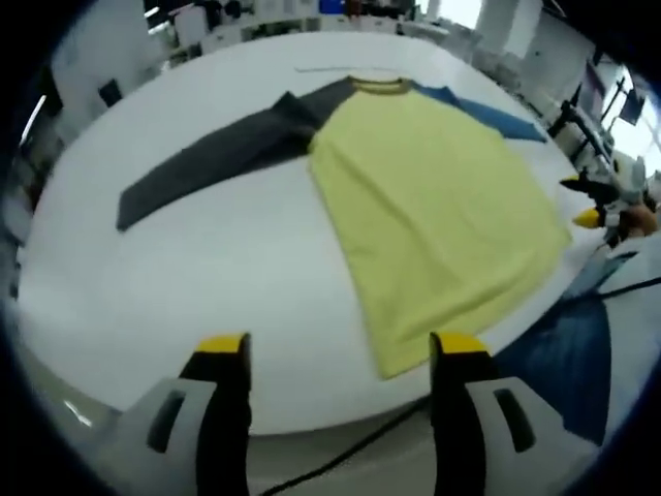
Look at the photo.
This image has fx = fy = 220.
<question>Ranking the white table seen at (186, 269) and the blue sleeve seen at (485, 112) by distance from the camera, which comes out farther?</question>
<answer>The blue sleeve.</answer>
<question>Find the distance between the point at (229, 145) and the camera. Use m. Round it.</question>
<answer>~0.25 meters.</answer>
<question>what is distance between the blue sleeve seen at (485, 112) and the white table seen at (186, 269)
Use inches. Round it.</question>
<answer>~24 inches.</answer>
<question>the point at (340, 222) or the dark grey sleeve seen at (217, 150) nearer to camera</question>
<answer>The point at (340, 222).</answer>
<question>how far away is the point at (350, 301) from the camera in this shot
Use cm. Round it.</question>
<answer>~17 centimeters.</answer>
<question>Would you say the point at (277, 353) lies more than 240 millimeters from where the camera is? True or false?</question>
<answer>False.</answer>
